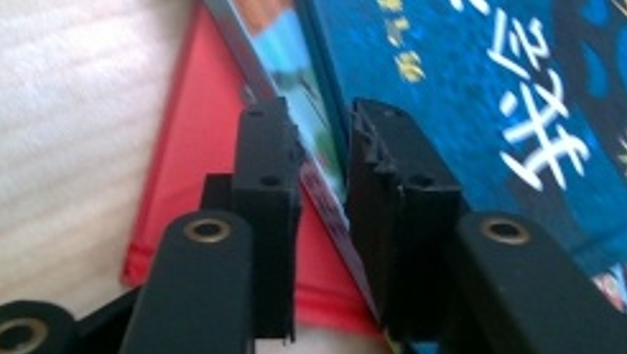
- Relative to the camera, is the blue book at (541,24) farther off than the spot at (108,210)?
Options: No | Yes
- Yes
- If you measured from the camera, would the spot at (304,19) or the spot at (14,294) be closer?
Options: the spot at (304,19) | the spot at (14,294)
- the spot at (14,294)
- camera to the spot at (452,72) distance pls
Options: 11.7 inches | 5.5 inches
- 5.5 inches
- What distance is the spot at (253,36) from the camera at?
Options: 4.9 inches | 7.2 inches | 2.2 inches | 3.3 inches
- 4.9 inches
